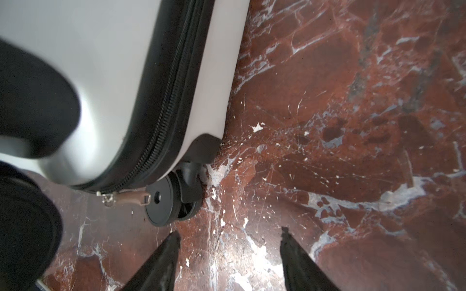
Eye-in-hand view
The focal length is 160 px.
Looking at the gripper, is the wheel at (166, 204) off to its left or its right?
=> left
How much reach is still needed along the approach axis to get level with the wheel at (166, 204), in cm? Just the number.
=> 6.7
